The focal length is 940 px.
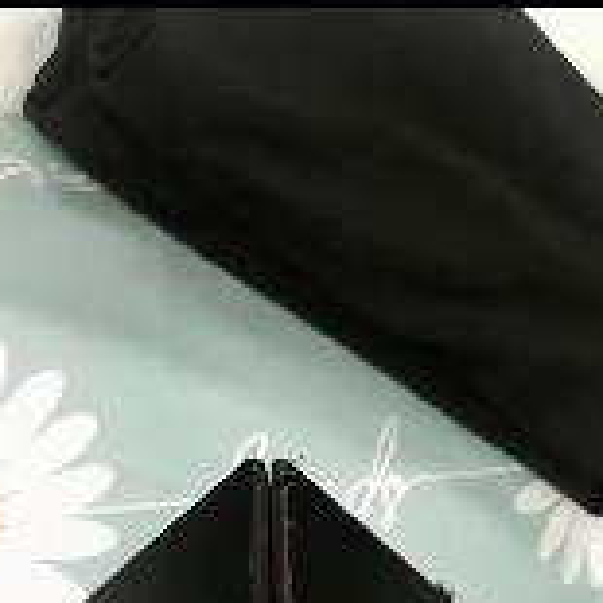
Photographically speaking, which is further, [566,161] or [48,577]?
[566,161]

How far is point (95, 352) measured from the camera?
1.042 feet

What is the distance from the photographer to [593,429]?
0.429 metres

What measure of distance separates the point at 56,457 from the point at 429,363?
165 millimetres

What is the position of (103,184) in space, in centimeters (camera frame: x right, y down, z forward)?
(-6.9, -4.1, 32.6)

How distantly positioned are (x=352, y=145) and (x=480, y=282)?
3.29 inches

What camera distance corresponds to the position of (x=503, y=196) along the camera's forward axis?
16.00 inches

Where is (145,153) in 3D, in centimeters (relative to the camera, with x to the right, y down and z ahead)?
(-5.4, -5.2, 32.8)

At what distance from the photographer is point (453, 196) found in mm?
393

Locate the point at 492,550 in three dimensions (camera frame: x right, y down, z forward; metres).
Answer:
(0.084, 0.110, 0.410)

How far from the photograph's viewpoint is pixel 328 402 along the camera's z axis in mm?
370

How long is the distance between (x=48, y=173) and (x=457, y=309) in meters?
0.177

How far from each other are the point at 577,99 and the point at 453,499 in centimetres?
19.3

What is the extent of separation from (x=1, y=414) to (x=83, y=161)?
0.090m

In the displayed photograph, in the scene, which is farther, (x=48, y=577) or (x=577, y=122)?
(x=577, y=122)

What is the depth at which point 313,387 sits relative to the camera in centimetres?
36.6

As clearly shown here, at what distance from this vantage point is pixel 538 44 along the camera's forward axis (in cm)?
42.5

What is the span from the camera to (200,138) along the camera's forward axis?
13.21 inches

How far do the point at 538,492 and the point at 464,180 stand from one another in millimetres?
149

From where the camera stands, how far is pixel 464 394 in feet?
1.328
